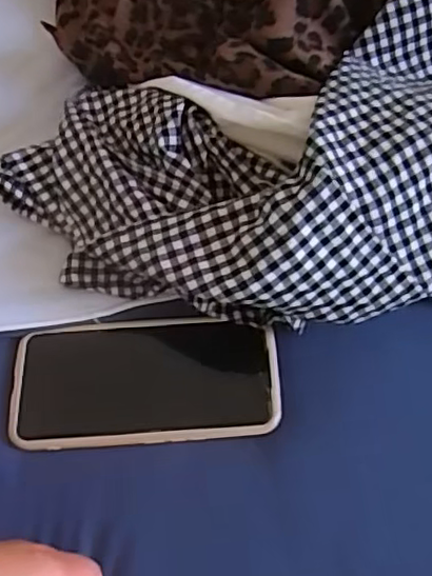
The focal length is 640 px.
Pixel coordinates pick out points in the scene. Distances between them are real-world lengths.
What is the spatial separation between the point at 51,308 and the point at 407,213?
242 millimetres

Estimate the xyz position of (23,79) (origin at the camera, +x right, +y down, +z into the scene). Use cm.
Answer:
(-16.1, -17.6, 53.4)

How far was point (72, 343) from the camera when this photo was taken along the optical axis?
0.436m

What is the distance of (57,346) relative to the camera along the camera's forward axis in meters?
0.435

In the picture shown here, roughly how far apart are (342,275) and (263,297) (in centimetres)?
4.9

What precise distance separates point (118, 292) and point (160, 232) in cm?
6.9

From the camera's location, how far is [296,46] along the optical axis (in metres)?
0.425

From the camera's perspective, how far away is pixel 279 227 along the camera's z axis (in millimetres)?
357

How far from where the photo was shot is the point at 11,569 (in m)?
0.309

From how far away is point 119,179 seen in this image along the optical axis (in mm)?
414

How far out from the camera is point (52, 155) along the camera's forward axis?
453 mm

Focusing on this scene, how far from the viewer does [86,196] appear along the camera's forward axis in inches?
16.98

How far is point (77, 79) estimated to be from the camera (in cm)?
52.1

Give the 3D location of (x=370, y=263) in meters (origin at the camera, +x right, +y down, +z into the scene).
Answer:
(0.092, -0.015, 0.374)

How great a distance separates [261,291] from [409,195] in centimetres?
10.4

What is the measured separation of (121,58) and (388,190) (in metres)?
0.234

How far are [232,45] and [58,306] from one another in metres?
0.215

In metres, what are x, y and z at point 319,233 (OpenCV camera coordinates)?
(0.060, -0.032, 0.360)
